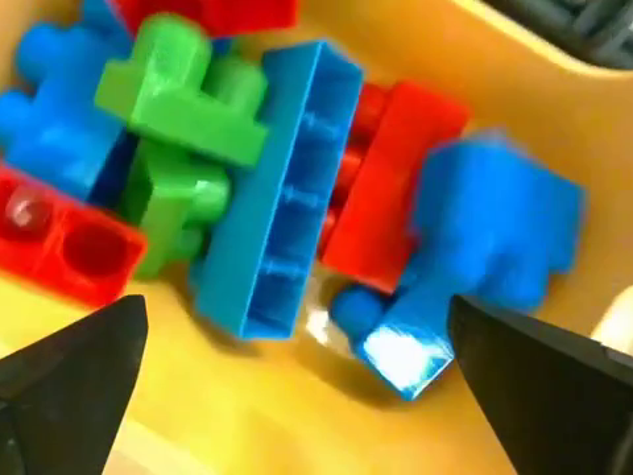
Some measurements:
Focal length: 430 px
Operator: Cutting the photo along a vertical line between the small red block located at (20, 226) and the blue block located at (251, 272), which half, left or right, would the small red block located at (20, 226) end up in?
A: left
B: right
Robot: A
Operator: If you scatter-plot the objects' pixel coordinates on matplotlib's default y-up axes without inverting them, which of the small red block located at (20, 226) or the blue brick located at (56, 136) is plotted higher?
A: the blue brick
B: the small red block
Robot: B
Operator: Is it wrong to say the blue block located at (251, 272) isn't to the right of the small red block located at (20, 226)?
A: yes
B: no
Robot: A
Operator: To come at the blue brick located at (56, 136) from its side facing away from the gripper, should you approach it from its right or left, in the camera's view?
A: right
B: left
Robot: B
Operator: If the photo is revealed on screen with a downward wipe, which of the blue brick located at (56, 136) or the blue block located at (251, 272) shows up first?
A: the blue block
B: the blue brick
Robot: B
